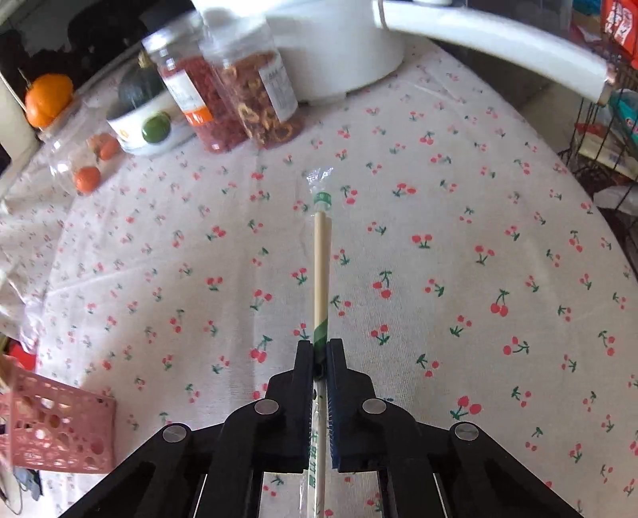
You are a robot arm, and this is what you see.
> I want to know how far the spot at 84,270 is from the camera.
Looks like 10.1 in.
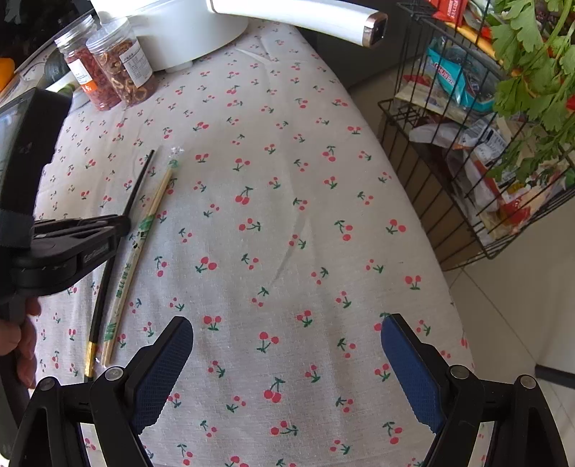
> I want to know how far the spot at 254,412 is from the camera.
Looks like 6.1 in.
